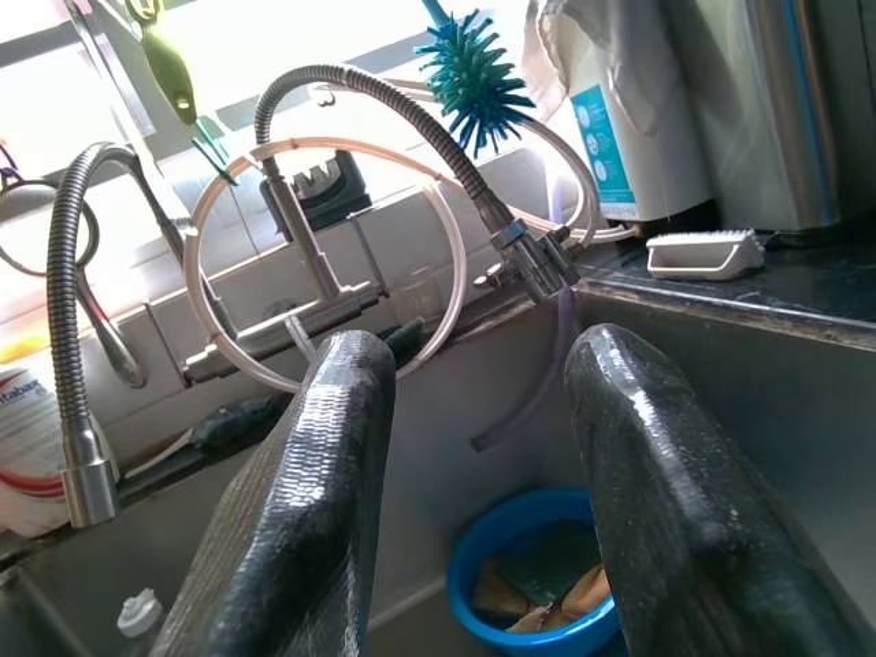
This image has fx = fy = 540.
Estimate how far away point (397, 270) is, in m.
0.505
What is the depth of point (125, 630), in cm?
39.6
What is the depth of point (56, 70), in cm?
44.2
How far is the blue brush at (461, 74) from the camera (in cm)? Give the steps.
Real size ≈ 5.2 cm
Edges: (430, 90), (504, 53)
Size in the image = √((504 - 430)² + (90 - 53)²) = 83 px
Distance from the camera = focal length · real size / size in the image = 540 · 5.2 / 83 = 33.8 cm
